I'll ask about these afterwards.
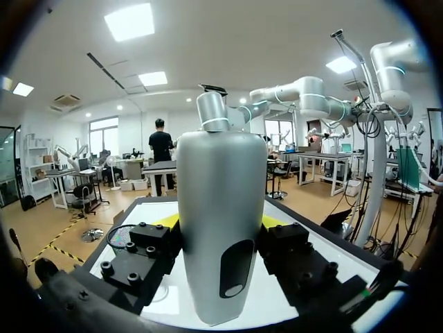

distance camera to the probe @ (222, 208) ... 0.07 metres
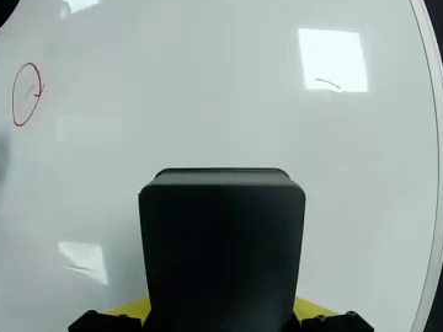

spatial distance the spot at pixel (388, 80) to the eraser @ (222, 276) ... 0.17 metres
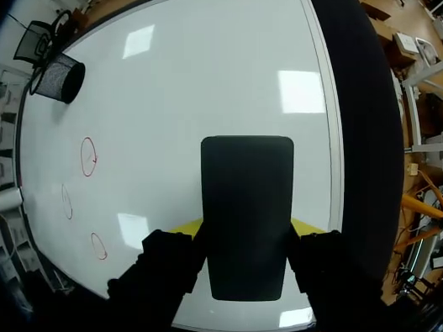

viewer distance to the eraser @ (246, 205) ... 0.09 metres
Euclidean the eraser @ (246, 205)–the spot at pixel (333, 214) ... 0.14 metres
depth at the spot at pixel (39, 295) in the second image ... 0.19 metres
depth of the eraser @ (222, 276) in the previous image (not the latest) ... 0.07 metres
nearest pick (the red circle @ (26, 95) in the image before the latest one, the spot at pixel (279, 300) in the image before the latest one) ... the spot at pixel (279, 300) in the image before the latest one
